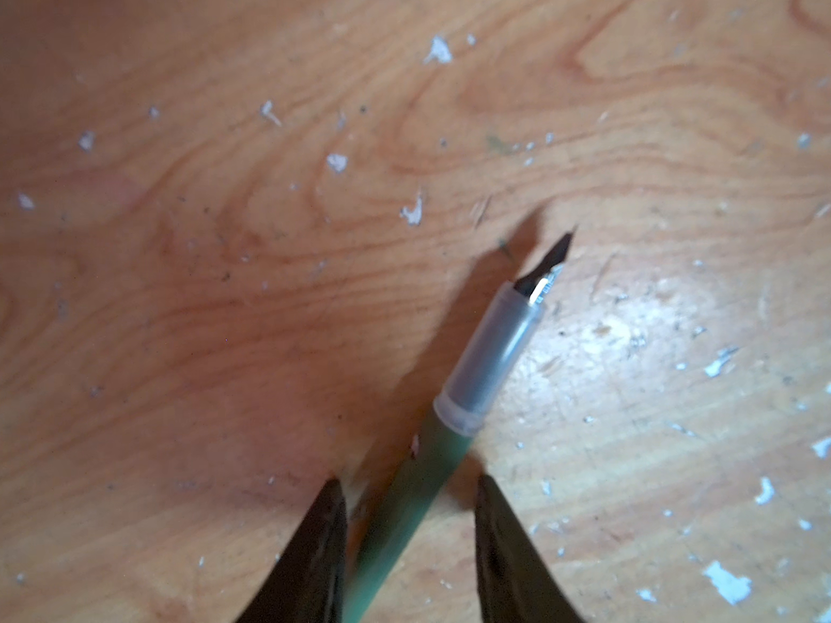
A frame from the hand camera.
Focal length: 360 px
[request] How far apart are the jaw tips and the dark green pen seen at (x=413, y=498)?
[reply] 9mm
